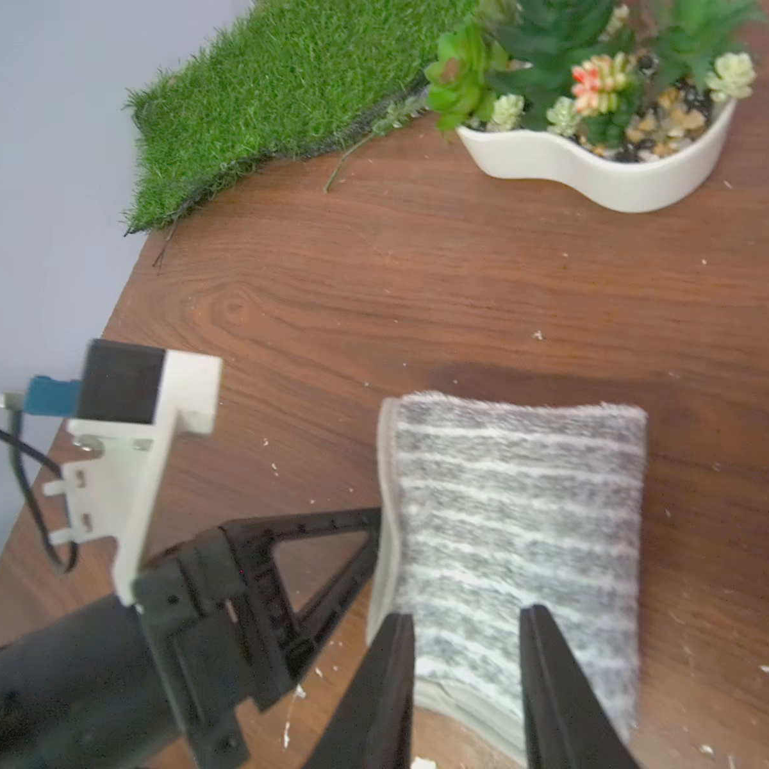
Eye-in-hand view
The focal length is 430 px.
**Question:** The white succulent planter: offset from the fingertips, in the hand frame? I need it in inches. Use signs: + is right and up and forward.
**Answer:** (3.6, 2.9, 6.9)

